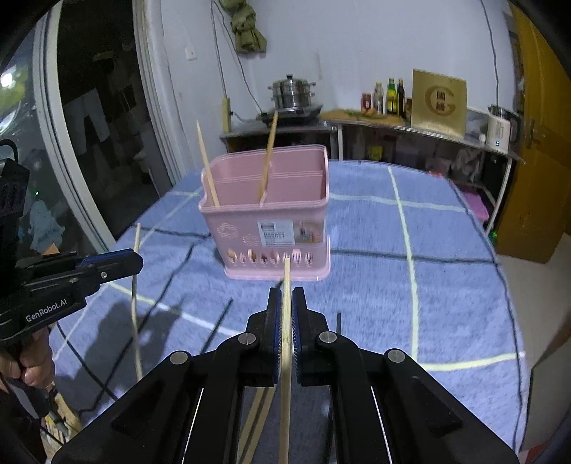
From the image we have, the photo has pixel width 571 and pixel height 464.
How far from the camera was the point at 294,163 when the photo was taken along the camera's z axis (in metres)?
0.277

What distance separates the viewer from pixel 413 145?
1.122 m

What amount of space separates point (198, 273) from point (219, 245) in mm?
72

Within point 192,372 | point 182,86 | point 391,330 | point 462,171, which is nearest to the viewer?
point 192,372

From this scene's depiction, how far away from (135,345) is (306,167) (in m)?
0.333

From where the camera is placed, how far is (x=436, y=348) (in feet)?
0.553

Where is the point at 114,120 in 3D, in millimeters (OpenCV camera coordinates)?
(-2292, -1608, 1956)

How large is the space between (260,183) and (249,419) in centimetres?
25.1

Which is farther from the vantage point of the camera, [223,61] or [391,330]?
[223,61]

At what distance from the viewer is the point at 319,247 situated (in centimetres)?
24.7

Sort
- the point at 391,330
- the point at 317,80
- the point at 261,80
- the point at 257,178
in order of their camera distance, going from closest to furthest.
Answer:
the point at 391,330
the point at 257,178
the point at 317,80
the point at 261,80

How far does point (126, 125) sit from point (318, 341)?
3469 millimetres

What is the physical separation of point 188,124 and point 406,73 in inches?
54.45

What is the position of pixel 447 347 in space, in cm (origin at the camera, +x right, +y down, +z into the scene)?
(17.4, 11.5, 16.4)

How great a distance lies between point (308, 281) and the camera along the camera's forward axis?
0.889 feet

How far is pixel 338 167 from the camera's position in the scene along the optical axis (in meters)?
0.501

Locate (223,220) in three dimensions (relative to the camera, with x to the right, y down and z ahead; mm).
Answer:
(-67, -21, 238)

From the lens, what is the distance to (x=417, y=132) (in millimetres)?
819

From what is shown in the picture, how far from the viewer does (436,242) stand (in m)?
0.284

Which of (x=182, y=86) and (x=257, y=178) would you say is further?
(x=182, y=86)

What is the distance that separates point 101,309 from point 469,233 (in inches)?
25.63

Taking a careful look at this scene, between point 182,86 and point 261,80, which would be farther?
point 261,80

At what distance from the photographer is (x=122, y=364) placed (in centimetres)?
19.2
